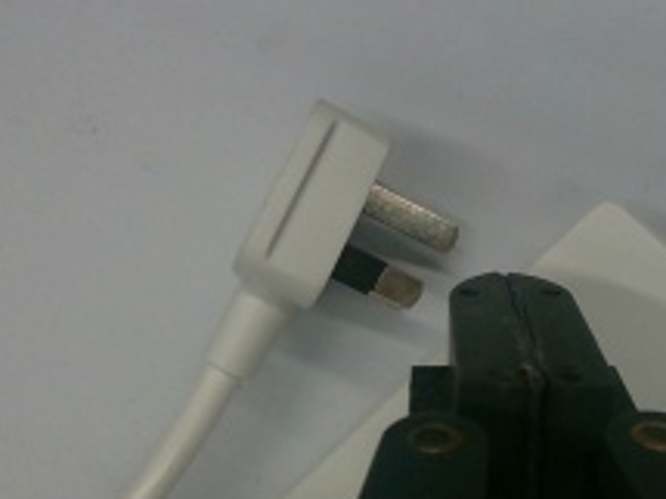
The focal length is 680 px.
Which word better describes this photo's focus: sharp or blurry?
Blurry
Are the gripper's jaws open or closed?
The gripper is closed.
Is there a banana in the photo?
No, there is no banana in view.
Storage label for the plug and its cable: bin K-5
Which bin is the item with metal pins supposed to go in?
Bin K-5
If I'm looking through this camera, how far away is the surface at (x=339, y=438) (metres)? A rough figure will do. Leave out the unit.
0.14
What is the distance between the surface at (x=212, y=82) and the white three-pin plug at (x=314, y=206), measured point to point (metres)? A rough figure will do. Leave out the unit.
0.07
